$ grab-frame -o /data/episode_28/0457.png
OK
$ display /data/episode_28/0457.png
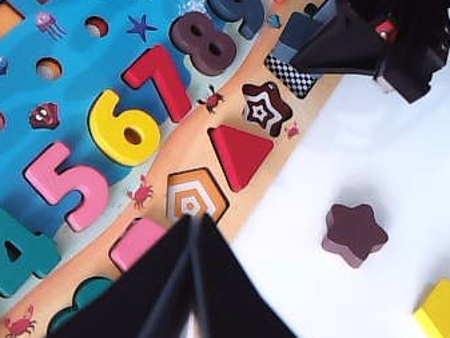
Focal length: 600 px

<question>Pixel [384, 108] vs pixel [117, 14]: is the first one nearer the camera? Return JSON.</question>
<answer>{"estimate": false}</answer>
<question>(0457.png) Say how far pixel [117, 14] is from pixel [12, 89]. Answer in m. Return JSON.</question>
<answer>{"estimate_m": 0.069}</answer>
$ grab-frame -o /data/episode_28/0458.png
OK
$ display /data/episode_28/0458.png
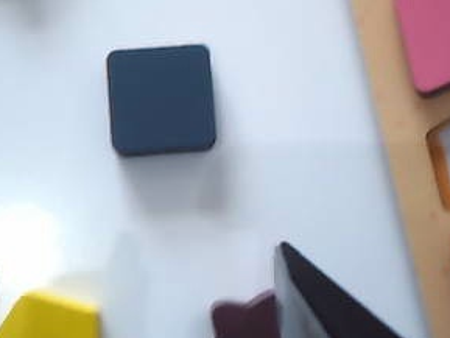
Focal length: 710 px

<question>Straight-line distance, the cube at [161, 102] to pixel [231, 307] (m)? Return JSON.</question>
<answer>{"estimate_m": 0.070}</answer>
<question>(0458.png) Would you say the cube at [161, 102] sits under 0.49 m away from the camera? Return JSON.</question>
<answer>{"estimate": true}</answer>
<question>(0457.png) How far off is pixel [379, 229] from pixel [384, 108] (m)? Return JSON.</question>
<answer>{"estimate_m": 0.088}</answer>
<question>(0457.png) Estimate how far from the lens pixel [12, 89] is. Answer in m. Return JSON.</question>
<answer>{"estimate_m": 0.276}</answer>
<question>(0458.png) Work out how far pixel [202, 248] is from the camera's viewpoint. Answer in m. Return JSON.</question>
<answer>{"estimate_m": 0.230}</answer>
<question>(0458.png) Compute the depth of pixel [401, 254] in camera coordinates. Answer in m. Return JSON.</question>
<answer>{"estimate_m": 0.226}</answer>
